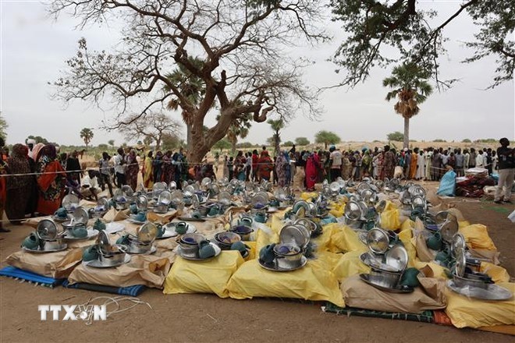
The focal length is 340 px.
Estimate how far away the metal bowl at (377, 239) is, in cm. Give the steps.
Edges: (377, 227), (377, 254)
Actual size ~ 31.9 cm
Size in pixels = 254 - 227 = 27 px
Depth = focal length * actual size / size in pixels = 340 * 31.9 / 27 = 401.7 cm
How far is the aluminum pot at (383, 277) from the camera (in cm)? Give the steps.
Edges: (369, 274), (401, 278)
Actual size ~ 32.3 cm
Size in pixels = sqrt((401 - 369)**2 + (278 - 274)**2) = 32 px
Depth = focal length * actual size / size in pixels = 340 * 32.3 / 32 = 343.2 cm
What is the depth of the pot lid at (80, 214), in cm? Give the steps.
Edges: (80, 206), (80, 223)
Actual size ~ 26.6 cm
Size in pixels = 223 - 206 = 17 px
Depth = focal length * actual size / size in pixels = 340 * 26.6 / 17 = 532.0 cm
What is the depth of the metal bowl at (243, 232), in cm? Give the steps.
Edges: (230, 231), (253, 231)
Actual size ~ 33.4 cm
Size in pixels = 253 - 230 = 23 px
Depth = focal length * actual size / size in pixels = 340 * 33.4 / 23 = 493.7 cm
